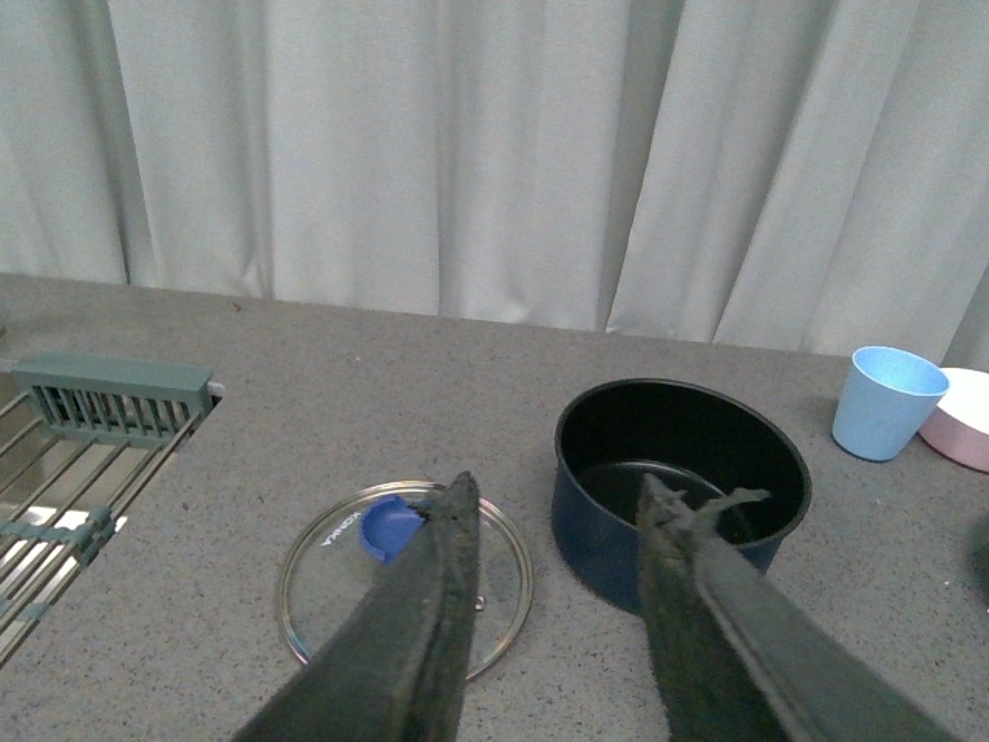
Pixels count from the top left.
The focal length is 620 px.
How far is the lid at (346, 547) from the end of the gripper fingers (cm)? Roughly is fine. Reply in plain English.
Straight-line range from the fingertips to the lid at (346, 547): 37 centimeters.
